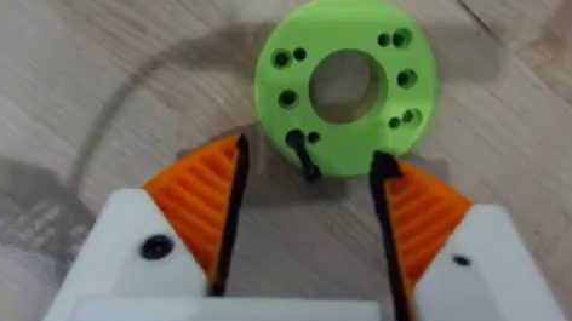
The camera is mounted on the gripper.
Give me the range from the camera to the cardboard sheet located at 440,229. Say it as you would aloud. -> Cardboard sheet not visible
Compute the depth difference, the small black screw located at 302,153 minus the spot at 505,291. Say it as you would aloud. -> Nine centimetres
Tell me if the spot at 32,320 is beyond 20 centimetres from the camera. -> Yes
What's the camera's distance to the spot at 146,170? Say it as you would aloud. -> Twenty-three centimetres
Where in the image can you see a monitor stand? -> Not visible
